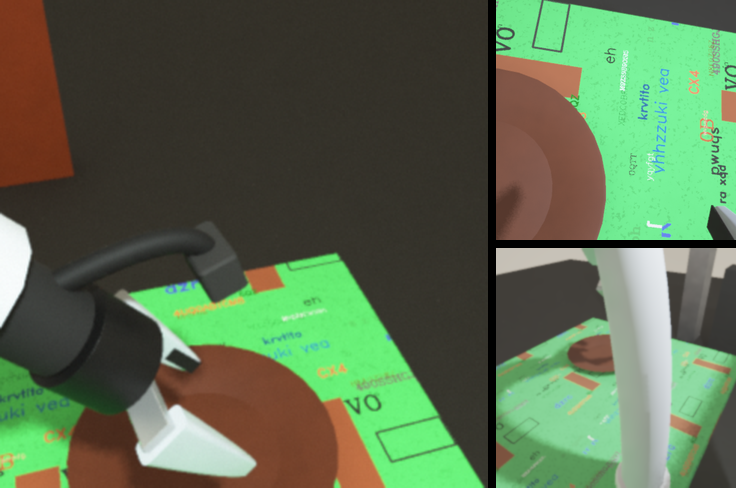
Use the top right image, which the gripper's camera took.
How far off is the surface at (x=622, y=165) from whoever took this picture? Report lengths in meters.
=> 0.289 m
Camera-to-surface at (x=697, y=126) range? Report lengths in meters.
=> 0.316 m
So how far away from us is the surface at (x=522, y=201) in this picture? Report lengths in meters.
=> 0.259 m
The surface at (x=646, y=2) vs the surface at (x=568, y=113), which is nearer the lens?
=> The surface at (x=568, y=113)
